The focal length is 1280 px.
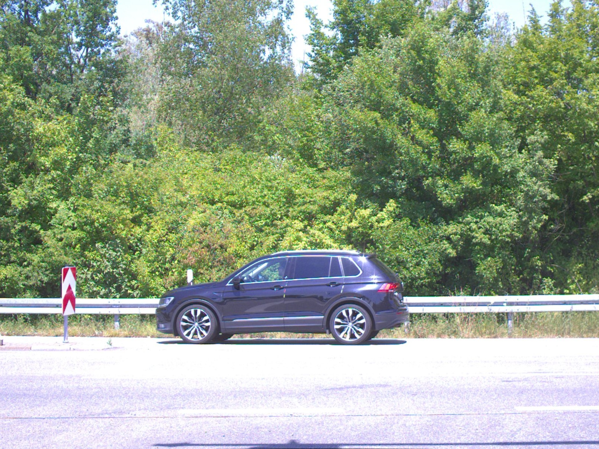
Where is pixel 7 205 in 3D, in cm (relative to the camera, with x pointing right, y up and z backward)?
(-654, 42, -2884)

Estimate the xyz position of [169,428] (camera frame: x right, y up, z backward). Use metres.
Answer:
(-1.02, -1.60, -10.10)

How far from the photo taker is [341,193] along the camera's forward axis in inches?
1091

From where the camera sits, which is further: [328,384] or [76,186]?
[76,186]

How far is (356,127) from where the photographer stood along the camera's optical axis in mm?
29769

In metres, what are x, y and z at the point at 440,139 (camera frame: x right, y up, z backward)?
(2.90, 1.73, -26.28)

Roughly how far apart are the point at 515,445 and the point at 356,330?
502 inches

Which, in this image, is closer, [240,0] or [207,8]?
[207,8]

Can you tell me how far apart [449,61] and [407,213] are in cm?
328

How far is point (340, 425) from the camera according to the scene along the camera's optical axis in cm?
1017

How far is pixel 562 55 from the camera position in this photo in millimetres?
27141

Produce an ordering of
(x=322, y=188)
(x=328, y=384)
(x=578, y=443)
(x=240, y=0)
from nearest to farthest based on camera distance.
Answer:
(x=578, y=443)
(x=328, y=384)
(x=322, y=188)
(x=240, y=0)

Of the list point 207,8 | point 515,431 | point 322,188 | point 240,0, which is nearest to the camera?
point 515,431

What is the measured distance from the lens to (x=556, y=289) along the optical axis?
1087 inches

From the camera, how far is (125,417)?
426 inches

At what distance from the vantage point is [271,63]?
3690 cm

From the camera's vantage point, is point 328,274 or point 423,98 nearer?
point 328,274

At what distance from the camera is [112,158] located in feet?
106

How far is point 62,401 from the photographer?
12092mm

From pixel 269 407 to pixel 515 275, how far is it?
642 inches

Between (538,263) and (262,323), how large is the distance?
26.5 ft

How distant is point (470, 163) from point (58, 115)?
11355mm

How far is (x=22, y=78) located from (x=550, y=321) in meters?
16.2
